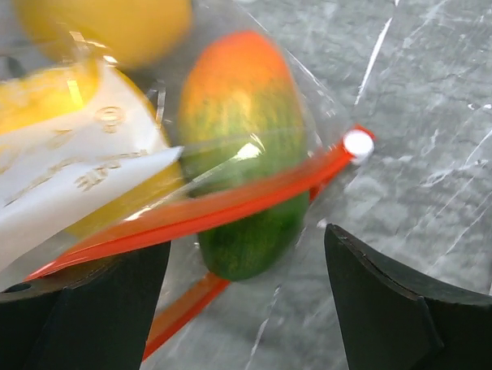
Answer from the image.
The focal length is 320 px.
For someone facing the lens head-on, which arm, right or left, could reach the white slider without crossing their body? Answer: Left
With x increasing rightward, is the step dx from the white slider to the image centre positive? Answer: No
